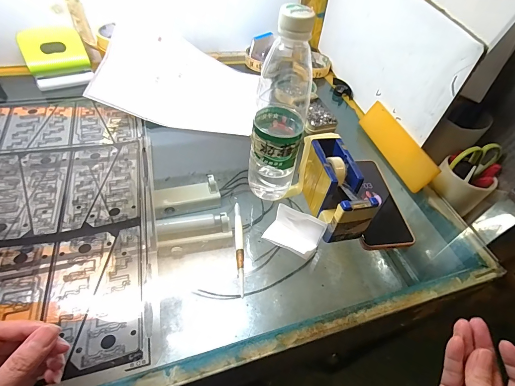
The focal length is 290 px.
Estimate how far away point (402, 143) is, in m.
0.484
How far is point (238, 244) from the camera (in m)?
0.355
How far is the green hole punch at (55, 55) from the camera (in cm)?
51.0
